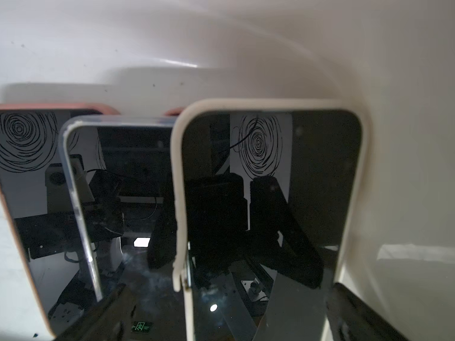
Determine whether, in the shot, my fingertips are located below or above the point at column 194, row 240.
Below.
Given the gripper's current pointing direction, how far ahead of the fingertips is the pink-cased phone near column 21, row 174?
About 1.3 inches.
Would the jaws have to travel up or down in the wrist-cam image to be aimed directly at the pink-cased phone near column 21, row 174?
Up.
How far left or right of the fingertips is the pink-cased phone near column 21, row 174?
4.4 inches left.
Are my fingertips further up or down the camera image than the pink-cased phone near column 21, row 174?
Down.
